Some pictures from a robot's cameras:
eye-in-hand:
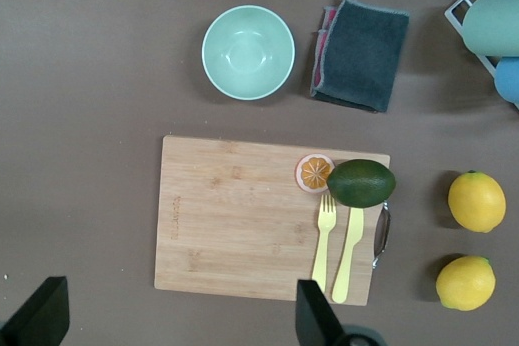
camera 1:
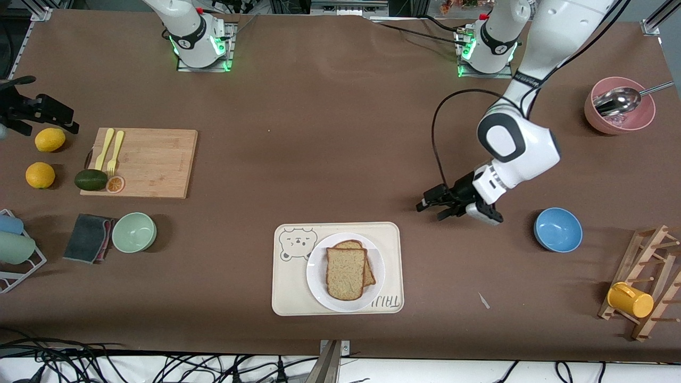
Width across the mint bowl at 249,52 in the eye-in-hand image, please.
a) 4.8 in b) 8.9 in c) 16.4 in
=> a)
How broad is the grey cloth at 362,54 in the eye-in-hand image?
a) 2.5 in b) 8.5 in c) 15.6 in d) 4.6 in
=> d)
